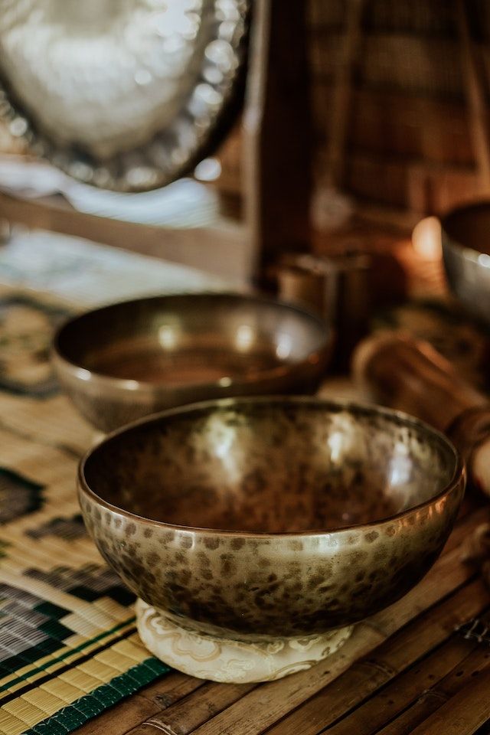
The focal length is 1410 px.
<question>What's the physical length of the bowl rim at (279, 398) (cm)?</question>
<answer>20.2 cm</answer>
